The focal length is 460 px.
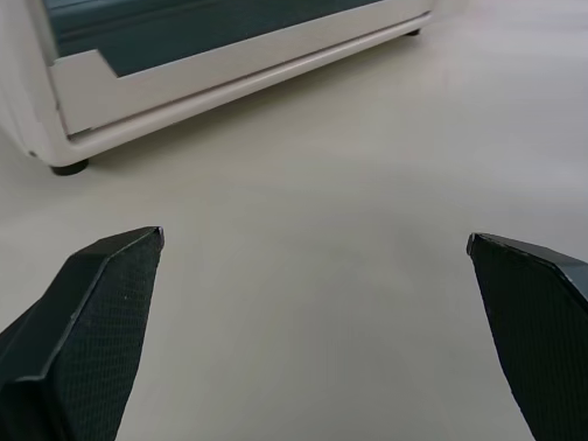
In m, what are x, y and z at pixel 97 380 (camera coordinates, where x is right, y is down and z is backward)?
(-0.029, 0.024, -0.067)

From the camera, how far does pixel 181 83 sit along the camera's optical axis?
0.682 feet

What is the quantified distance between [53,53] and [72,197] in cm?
6.7

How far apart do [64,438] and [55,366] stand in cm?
1.1

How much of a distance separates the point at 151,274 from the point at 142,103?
0.416 ft

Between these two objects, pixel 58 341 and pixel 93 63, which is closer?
pixel 58 341

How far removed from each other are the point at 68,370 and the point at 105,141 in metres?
0.16

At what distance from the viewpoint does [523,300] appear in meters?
0.08

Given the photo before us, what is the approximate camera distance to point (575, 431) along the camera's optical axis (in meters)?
0.07

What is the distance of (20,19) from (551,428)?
0.19m

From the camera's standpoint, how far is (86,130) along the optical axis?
19.7 centimetres

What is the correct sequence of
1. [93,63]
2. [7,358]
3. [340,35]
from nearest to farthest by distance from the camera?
[7,358], [93,63], [340,35]

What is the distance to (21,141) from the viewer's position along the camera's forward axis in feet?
0.68

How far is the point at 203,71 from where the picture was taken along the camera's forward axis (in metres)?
0.21

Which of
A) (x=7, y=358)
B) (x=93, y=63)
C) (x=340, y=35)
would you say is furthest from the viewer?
(x=340, y=35)

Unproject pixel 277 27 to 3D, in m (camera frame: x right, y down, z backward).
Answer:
(-0.009, -0.098, -0.232)

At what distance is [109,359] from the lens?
71mm

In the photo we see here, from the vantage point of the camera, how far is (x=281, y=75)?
245 millimetres

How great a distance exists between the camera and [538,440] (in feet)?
0.24

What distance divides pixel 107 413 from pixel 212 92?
0.587ft

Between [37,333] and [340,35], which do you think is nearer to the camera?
[37,333]

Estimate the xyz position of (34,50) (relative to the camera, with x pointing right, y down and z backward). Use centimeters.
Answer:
(-9.5, -6.2, -16.3)

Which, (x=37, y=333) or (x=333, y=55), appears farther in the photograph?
(x=333, y=55)
